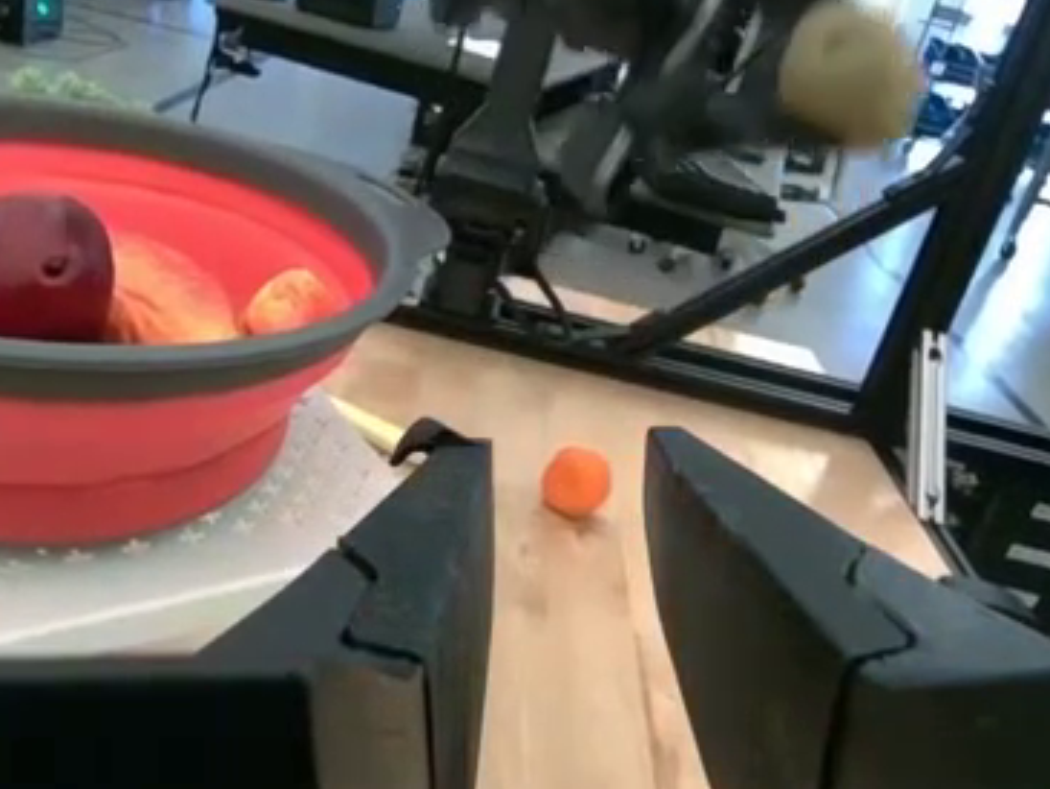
What's the camera depth reading for the brown fruit at (847, 67)? (in m) Reply in plain English.
Depth: 0.369 meters.
Would the brown fruit at (847, 67) make it through a 0.07 meters-wide passage? Yes or no?
Yes.
What distance is the bowl at (38, 439) from the camera at? (in m) Reply in plain English.
It's 0.208 meters away.
